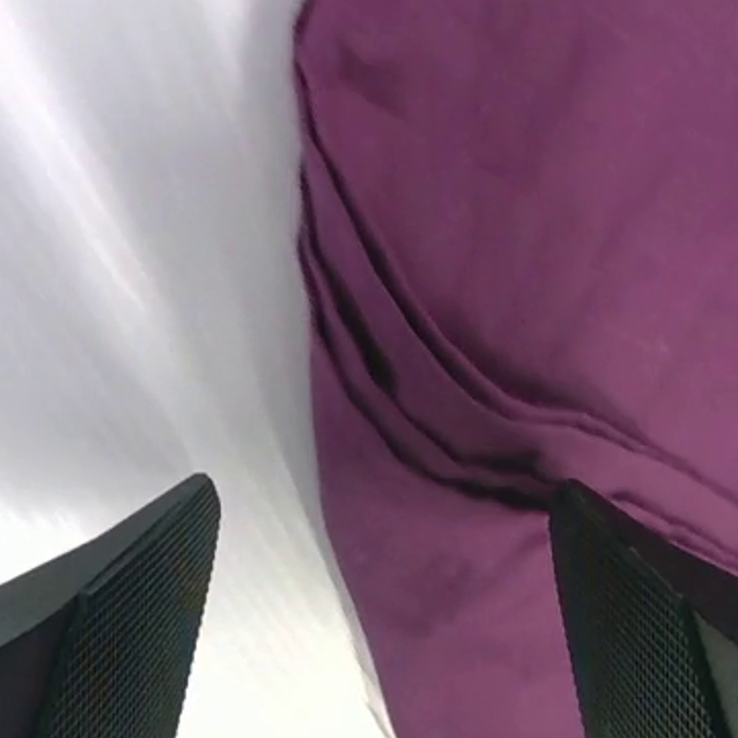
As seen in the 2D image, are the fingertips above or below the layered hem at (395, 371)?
below
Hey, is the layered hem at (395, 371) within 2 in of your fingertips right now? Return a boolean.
true
